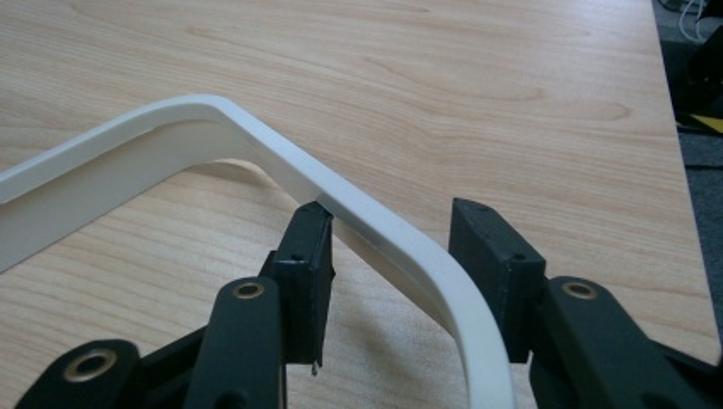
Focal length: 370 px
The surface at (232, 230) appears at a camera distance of 15.6 cm.
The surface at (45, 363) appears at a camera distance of 13.0 cm.
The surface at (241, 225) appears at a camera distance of 15.8 cm.
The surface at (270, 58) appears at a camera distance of 21.5 cm.
